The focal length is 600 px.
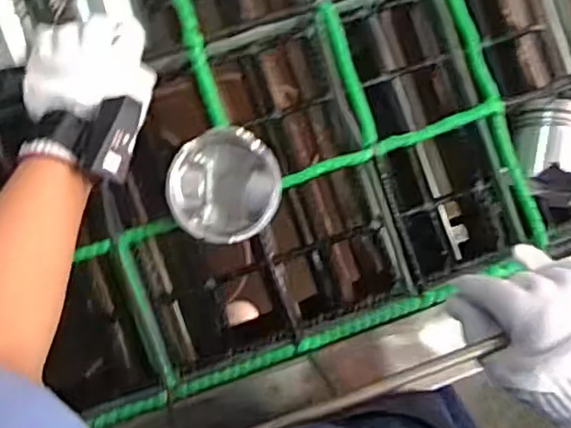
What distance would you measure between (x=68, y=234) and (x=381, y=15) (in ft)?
1.43

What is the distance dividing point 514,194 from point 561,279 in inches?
8.46

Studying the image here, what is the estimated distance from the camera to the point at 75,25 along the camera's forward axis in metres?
0.52

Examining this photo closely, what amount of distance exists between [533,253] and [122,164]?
1.075 feet

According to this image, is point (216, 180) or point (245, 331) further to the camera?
point (245, 331)

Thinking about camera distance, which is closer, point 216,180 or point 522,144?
point 216,180

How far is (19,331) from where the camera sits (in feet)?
1.26

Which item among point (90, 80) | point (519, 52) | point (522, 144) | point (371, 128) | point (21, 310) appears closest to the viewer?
point (21, 310)

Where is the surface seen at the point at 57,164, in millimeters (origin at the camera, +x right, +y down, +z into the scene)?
(-171, -37, 447)

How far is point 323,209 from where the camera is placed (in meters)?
0.69

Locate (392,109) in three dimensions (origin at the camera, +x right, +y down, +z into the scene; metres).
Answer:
(0.122, -0.119, 0.680)

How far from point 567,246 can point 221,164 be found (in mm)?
351

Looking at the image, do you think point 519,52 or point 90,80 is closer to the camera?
point 90,80

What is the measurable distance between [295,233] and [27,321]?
1.124ft

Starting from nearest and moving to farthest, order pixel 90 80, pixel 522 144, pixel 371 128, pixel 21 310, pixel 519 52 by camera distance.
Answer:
pixel 21 310 → pixel 90 80 → pixel 371 128 → pixel 522 144 → pixel 519 52

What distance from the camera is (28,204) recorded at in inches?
16.24

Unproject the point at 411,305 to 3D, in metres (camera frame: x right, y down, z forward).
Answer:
(0.124, 0.089, 0.585)

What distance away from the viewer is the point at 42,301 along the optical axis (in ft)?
1.32

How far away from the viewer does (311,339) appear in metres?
0.57

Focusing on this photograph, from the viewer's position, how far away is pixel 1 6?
57.2 cm

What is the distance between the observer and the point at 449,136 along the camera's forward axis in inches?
31.45

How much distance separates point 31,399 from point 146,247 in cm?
35.6

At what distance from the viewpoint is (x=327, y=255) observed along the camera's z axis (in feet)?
2.24
